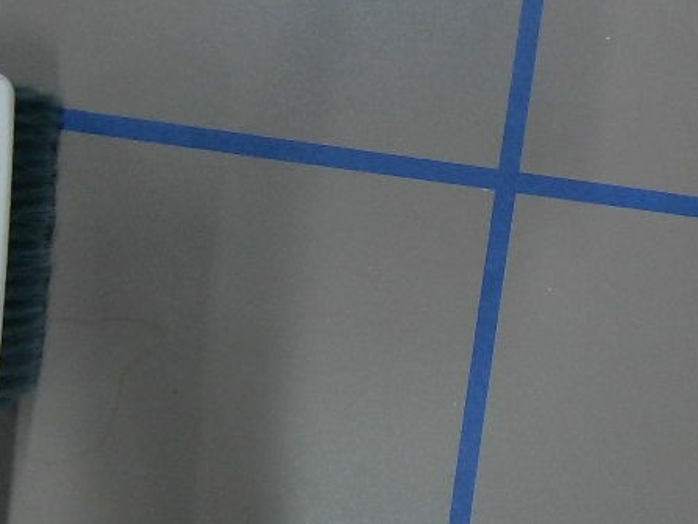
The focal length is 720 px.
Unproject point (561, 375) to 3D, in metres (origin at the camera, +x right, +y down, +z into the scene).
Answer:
(0.101, 0.054, 0.337)

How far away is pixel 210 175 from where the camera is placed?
341 mm

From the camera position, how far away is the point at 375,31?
339 millimetres

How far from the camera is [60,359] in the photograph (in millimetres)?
343

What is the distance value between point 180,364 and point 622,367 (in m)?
0.21

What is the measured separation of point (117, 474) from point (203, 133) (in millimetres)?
165

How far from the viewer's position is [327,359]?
1.115 ft

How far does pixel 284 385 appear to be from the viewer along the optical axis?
1.117ft

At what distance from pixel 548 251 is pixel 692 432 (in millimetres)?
111

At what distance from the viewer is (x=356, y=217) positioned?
34.0 cm

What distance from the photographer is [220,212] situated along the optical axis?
0.34 metres

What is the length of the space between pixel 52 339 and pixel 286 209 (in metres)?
0.12

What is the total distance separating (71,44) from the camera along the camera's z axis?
343 mm

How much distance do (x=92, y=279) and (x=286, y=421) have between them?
11.2 centimetres

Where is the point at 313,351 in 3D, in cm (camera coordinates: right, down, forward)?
(-1.7, 4.2, 34.0)

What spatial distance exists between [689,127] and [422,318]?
15.5 cm

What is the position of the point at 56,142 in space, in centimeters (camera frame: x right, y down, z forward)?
(-13.5, -5.5, 34.2)

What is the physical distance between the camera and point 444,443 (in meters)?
0.34
